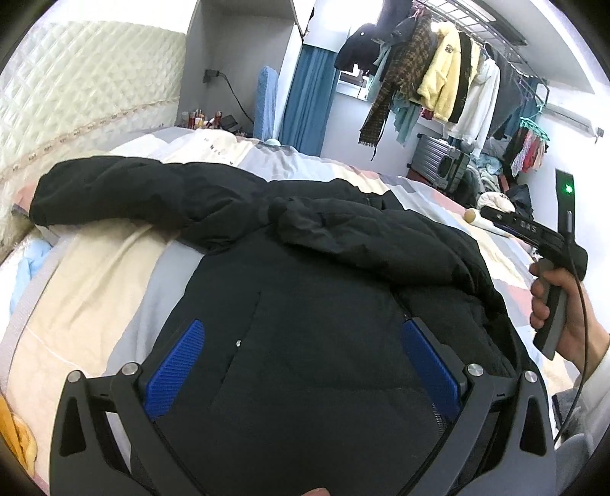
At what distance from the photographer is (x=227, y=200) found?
340mm

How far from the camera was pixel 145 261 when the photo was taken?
285 mm

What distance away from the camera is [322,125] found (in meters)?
1.90

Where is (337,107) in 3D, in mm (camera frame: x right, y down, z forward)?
(326, -1335, 1855)

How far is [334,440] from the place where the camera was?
0.14 meters

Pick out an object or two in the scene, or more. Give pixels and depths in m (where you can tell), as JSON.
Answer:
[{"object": "large black puffer jacket", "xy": [305, 305], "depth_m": 0.262}, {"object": "clothes rack", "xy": [439, 88], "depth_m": 0.919}, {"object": "quilted headboard", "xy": [76, 95]}]

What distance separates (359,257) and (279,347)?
16.7 cm

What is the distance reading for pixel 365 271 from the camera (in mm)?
339

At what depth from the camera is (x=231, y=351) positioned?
0.20 metres

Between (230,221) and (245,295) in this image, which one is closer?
(245,295)

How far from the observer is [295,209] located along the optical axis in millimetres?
346

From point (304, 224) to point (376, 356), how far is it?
20.1 cm

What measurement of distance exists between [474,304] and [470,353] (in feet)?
0.49

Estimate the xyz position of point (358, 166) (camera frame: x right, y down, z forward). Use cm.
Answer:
(57.7, -86.5, 223.5)

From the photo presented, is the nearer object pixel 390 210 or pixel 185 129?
pixel 390 210

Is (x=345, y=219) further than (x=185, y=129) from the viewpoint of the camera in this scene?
No

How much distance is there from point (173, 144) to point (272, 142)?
2.279 feet

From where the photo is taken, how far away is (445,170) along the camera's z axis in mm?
1639
